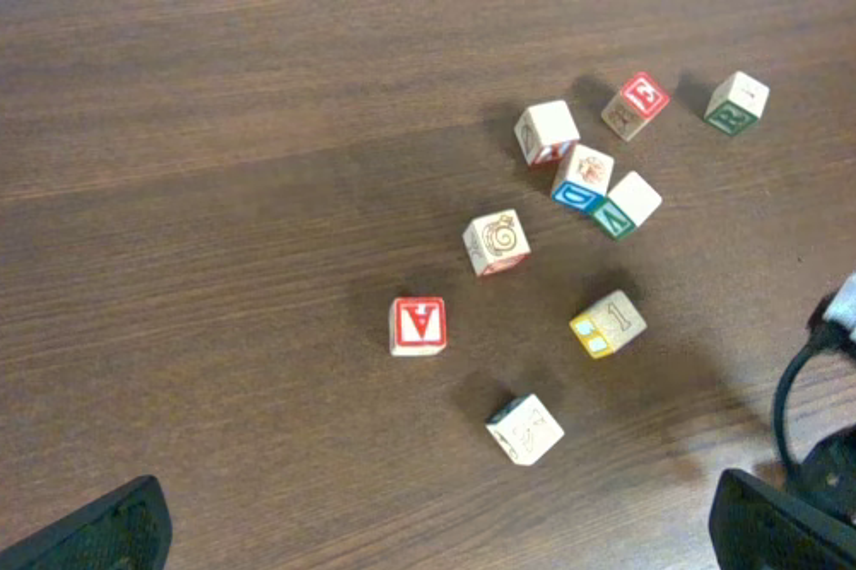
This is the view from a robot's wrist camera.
What lateral and vertical jog brings the TCP onto the line toward the green-marked cube @ (x=737, y=104)?
Right by 9 in / up by 1 in
What's the approach distance from the fingertips to the green-marked cube @ (x=737, y=104)?
15 in
